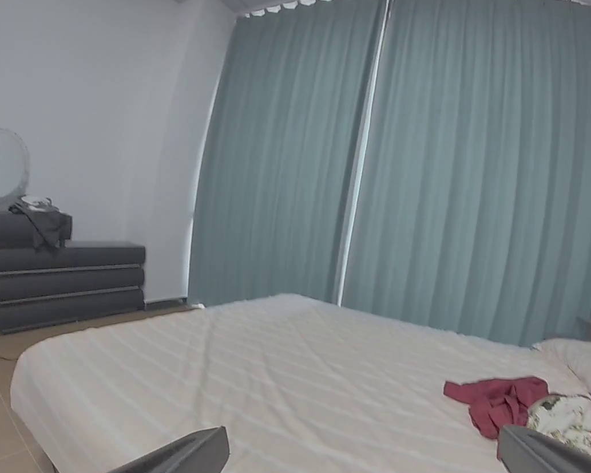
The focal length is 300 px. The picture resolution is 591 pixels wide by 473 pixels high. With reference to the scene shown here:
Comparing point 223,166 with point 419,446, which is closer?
point 419,446

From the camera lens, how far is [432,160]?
5.866 feet

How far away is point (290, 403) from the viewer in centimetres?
62.4

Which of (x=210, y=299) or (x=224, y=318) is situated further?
(x=210, y=299)

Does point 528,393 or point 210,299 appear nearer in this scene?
point 528,393

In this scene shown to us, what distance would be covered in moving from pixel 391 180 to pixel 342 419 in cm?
164.8

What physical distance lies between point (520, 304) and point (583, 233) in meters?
0.617

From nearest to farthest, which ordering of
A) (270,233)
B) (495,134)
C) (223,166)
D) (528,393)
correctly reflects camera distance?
(528,393) → (495,134) → (270,233) → (223,166)

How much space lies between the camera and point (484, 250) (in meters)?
1.587

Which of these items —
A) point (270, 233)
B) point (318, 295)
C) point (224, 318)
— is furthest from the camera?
point (270, 233)

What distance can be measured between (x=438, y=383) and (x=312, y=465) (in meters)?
0.536

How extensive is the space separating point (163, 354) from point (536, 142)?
219.1 centimetres

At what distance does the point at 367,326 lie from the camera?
134.7cm

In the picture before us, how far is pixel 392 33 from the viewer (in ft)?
6.505

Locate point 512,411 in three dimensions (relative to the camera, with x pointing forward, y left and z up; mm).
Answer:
(473, -479, -386)

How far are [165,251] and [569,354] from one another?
292.3cm

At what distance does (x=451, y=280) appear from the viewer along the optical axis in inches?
66.07

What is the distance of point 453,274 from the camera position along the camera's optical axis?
1.675 meters

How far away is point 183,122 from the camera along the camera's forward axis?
257.9 cm

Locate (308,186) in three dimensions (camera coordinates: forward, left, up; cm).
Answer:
(222.4, -8.8, 36.6)

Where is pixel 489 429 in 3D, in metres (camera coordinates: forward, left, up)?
(0.479, -0.423, -0.428)

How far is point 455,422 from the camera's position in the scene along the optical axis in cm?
54.9

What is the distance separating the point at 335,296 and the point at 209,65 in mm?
2383
